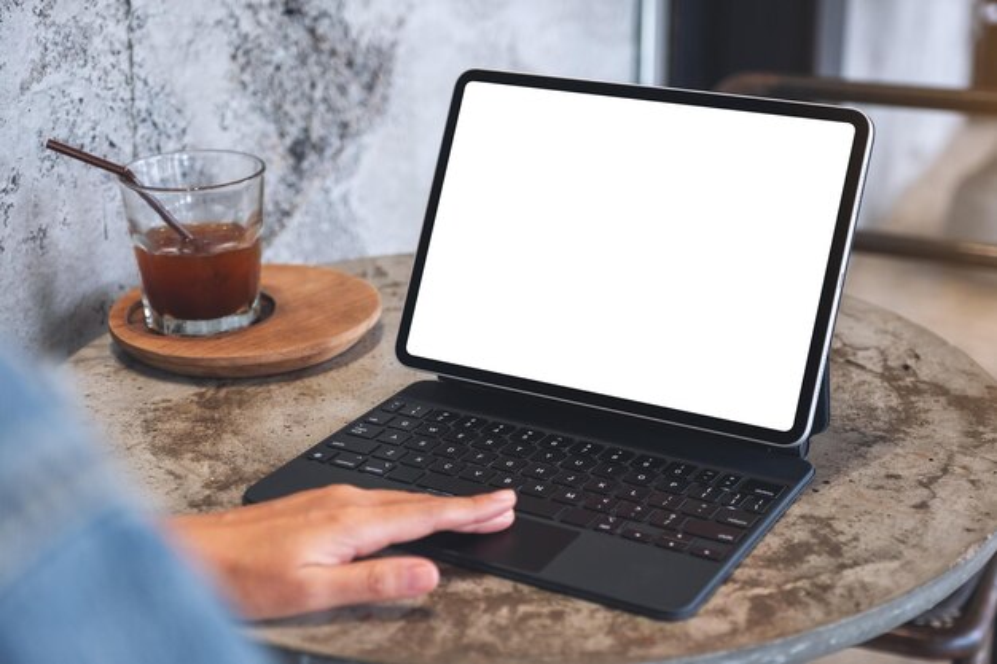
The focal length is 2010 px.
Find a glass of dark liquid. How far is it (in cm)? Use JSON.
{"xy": [214, 246], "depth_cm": 120.2}
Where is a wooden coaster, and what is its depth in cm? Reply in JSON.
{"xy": [268, 341], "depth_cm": 119.5}
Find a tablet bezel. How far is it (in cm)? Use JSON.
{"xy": [625, 405], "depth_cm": 109.2}
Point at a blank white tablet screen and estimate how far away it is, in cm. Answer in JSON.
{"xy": [633, 247], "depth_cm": 110.5}
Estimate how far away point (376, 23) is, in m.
1.611
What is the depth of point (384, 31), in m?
1.625
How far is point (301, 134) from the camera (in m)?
1.526
